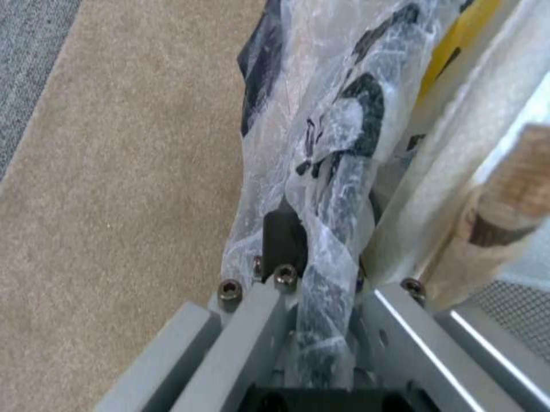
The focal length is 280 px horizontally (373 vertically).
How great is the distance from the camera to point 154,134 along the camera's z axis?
1.271 ft

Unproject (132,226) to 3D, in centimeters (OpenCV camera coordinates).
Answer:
(-18.7, 1.8, 36.2)

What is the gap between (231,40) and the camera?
418 mm

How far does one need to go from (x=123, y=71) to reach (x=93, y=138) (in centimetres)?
8.6

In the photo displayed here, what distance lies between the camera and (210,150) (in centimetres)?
38.6

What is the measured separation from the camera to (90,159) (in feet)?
1.240

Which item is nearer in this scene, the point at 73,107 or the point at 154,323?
the point at 154,323

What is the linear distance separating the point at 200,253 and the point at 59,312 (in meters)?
0.176

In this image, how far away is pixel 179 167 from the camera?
1.246ft

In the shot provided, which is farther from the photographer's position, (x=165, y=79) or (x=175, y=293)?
(x=165, y=79)

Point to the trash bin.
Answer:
(344, 131)

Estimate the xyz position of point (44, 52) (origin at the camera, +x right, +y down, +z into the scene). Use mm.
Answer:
(-344, -175, 410)

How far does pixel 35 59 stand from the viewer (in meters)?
0.408

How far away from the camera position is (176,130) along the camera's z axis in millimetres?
390

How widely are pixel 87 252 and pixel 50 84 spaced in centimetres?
20.0

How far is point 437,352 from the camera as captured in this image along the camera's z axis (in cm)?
7.1

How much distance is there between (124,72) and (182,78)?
86 mm
